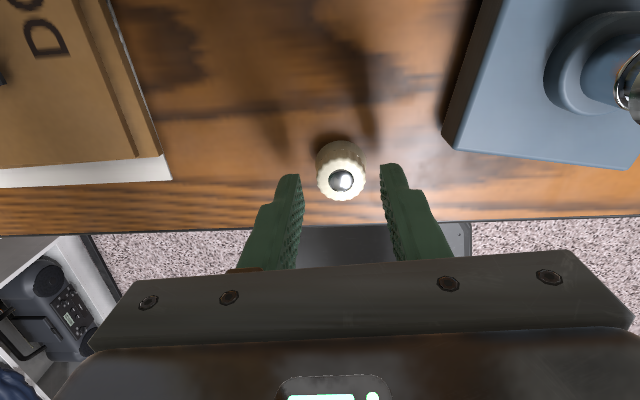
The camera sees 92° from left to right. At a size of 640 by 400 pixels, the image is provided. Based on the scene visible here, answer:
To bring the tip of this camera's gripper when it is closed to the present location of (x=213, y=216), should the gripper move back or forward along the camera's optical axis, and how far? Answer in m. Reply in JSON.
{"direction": "forward", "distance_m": 0.047}

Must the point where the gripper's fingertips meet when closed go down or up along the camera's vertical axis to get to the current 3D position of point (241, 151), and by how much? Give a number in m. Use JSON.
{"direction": "up", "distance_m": 0.021}

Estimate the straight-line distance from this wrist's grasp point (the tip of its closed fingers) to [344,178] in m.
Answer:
0.006

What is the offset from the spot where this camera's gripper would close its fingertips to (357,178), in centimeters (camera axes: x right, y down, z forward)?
(0.9, -0.4, 0.4)

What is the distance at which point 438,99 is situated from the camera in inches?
6.47

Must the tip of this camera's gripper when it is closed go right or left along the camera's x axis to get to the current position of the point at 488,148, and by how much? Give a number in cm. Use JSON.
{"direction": "right", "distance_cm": 7.1}

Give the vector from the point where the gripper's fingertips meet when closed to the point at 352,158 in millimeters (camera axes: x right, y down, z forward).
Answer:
(6, -14, 1)

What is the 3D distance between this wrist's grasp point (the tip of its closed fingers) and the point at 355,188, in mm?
11

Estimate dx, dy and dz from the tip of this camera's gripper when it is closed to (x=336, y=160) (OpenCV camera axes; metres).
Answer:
(-0.002, -0.013, -0.001)

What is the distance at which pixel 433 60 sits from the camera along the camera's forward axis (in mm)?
155

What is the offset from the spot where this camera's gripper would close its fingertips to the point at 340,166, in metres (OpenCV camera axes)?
(0.000, -0.010, 0.001)

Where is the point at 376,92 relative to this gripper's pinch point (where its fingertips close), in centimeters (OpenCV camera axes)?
(1.9, -4.9, 0.1)

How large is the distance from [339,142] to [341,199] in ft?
0.108

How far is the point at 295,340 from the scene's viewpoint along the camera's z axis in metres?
0.063

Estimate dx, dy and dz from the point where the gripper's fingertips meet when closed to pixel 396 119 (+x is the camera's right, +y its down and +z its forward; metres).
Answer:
(0.031, -0.037, 0.007)

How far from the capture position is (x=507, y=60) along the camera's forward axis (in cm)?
13.0

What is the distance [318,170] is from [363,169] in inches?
0.96

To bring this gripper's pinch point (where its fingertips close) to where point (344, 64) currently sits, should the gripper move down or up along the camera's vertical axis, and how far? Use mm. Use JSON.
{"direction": "up", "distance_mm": 62}

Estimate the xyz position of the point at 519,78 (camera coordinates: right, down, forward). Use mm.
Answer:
(86, -53, 133)

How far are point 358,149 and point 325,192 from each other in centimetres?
3.2
